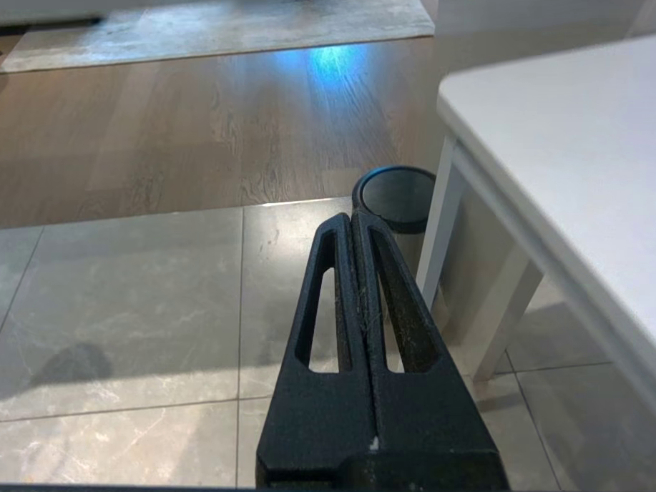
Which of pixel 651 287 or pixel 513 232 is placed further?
pixel 513 232

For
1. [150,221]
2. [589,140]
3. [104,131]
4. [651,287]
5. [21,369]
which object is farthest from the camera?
[104,131]

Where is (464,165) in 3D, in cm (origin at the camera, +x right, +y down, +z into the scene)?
(11.4, -6.8, 38.7)

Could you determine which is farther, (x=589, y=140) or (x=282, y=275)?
(x=282, y=275)

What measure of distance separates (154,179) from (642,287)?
1416 mm

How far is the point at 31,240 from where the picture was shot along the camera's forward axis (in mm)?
1282

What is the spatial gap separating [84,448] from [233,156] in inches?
37.02

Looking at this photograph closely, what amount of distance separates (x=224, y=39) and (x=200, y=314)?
151.4cm

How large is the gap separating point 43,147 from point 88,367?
3.164 ft

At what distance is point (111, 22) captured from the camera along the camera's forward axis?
2260mm

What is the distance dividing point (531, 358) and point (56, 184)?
1473 mm

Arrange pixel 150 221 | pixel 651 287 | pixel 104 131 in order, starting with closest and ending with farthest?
pixel 651 287 → pixel 150 221 → pixel 104 131

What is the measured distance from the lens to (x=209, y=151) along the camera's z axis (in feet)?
4.990

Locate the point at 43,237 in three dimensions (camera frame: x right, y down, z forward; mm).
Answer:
(-828, -26, 1289)

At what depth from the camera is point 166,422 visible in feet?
3.073

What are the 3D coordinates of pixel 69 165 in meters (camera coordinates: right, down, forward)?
(-0.878, -0.272, 1.508)

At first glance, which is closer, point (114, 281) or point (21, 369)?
point (21, 369)

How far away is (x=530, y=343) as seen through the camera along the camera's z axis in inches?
41.07

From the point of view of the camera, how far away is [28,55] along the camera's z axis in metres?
2.053

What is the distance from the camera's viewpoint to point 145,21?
226.6cm

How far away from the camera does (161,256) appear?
4.013ft

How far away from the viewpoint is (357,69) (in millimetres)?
1851

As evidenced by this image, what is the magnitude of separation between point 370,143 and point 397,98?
29.7 cm
